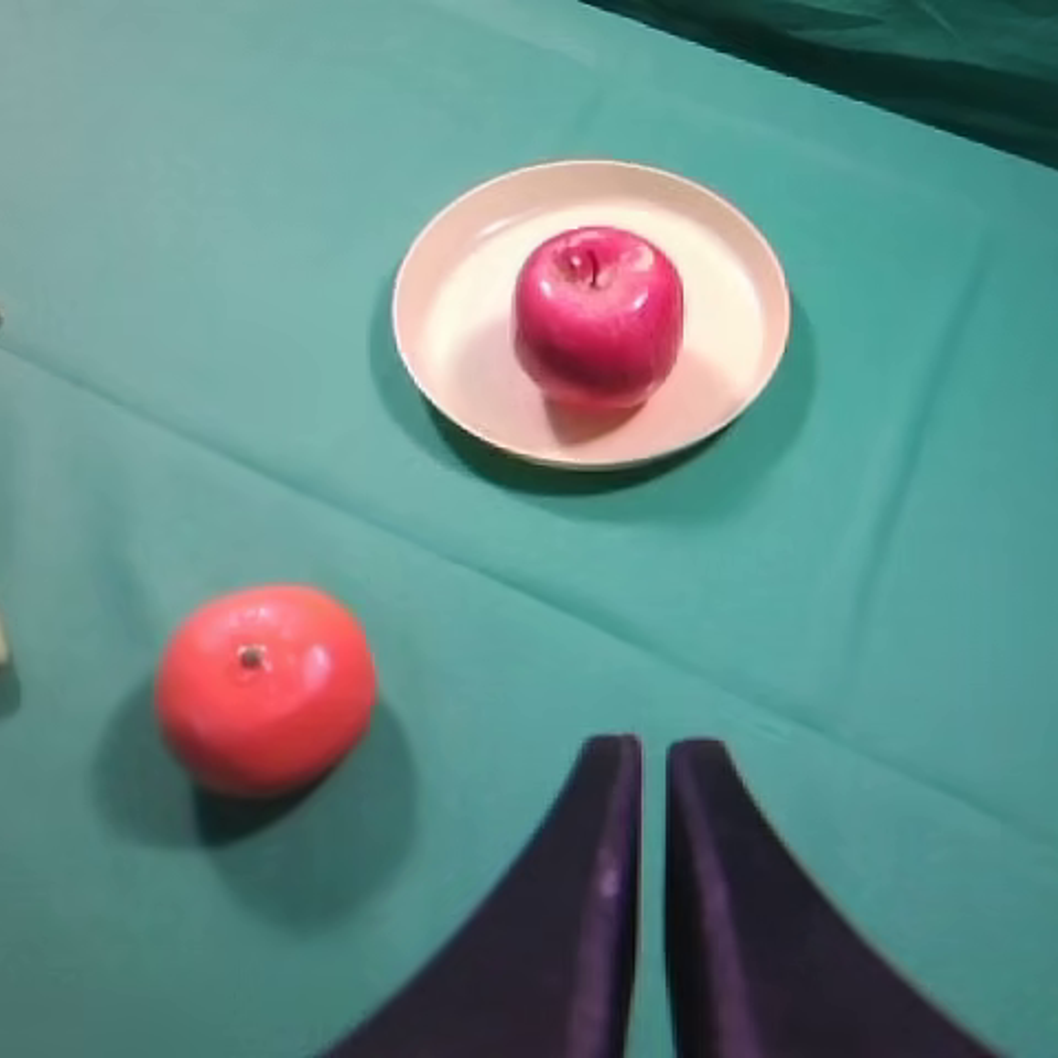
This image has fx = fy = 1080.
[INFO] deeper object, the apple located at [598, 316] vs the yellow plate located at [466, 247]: yellow plate
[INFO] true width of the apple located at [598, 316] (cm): 7.0
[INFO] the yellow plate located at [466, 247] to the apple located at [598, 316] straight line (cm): 12.9
